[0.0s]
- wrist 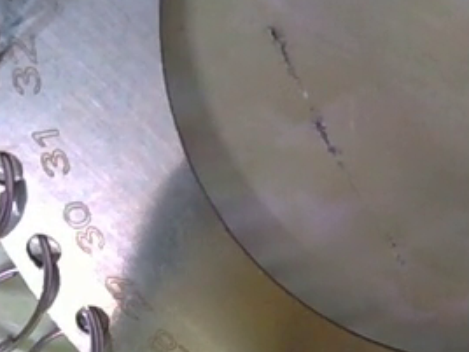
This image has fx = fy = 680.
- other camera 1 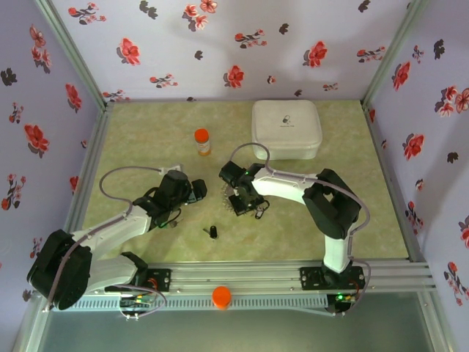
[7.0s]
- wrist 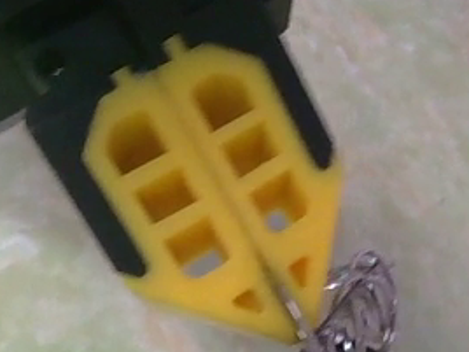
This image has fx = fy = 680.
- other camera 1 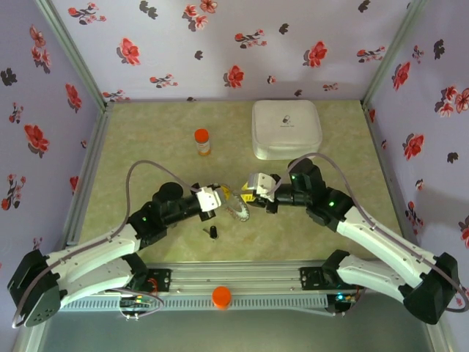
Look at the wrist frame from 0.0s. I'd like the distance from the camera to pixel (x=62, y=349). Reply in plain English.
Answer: The image puts pixel (x=62, y=349) at a depth of 10.1 centimetres.
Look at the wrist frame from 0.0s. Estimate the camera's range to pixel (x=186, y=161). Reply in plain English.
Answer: From the lens, pixel (x=186, y=161) is about 8.9 centimetres away.
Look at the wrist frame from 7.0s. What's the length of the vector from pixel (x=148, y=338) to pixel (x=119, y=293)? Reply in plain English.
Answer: Taking depth into account, pixel (x=148, y=338) and pixel (x=119, y=293) are 3.1 centimetres apart.
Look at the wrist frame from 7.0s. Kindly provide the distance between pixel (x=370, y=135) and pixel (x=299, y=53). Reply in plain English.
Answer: Taking depth into account, pixel (x=370, y=135) and pixel (x=299, y=53) are 9.9 centimetres apart.
